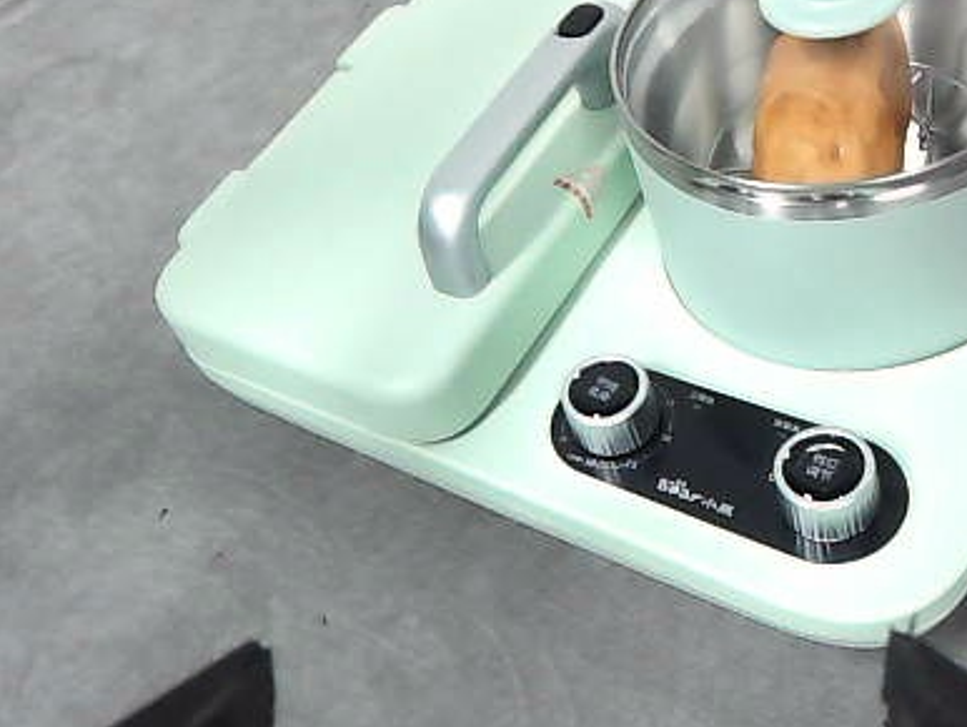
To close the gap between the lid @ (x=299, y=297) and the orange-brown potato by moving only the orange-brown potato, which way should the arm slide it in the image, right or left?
left
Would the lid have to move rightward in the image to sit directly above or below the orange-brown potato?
yes
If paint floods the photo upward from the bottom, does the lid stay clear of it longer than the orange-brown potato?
no
